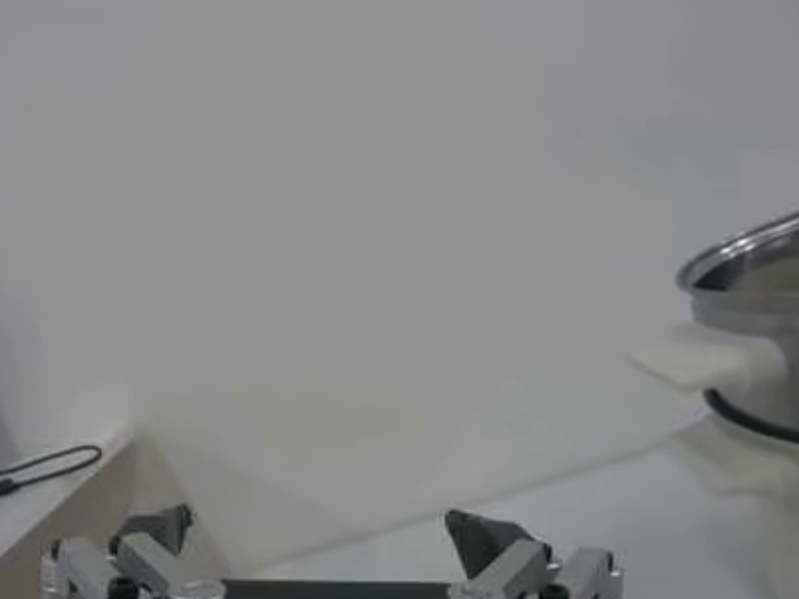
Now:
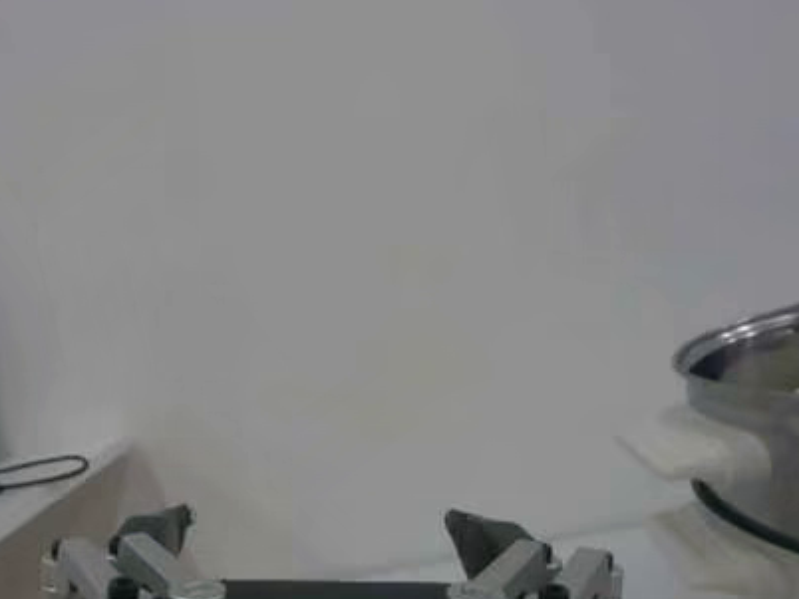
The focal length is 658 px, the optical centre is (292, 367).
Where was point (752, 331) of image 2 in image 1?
[750, 244]
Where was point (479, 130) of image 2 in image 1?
[454, 77]
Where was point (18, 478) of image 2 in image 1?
[34, 474]
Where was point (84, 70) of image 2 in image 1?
[48, 58]
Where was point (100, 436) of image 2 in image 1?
[110, 424]
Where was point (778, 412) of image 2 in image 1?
[787, 313]
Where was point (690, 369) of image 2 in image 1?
[695, 284]
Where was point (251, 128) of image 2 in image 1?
[224, 99]
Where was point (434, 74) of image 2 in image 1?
[403, 25]
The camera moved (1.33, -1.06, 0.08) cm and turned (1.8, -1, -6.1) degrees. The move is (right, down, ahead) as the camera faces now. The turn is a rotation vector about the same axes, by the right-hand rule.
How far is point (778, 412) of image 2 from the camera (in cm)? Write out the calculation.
Match in image 1: (787, 313)
Lens distortion: small
With the camera's turn undone = (787, 313) rotated by (-1.8, 1, 6.1) degrees = (807, 387)
Disparity in x = 807 - 778 = 29 px
Pixels from centre = 807 - 292 = 515 px
Depth = (focal length * move right - pixels from centre * move ahead) / disparity = (658 * 1.33 - 515 * 0.08) / 29 = (875.14 - 41.2) / 29 = 833.94 / 29 = 28.8 cm
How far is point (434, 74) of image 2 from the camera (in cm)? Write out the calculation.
Match in image 1: (403, 25)
Lens distortion: small
With the camera's turn undone = (403, 25) rotated by (-1.8, 1, 6.1) degrees = (447, 64)
Disparity in x = 447 - 434 = 13 px
Pixels from centre = 447 - 292 = 155 px
Depth = (focal length * move right - pixels from centre * move ahead) / disparity = (658 * 1.33 - 155 * 0.08) / 13 = (875.14 - 12.4) / 13 = 862.74 / 13 = 66.4 cm
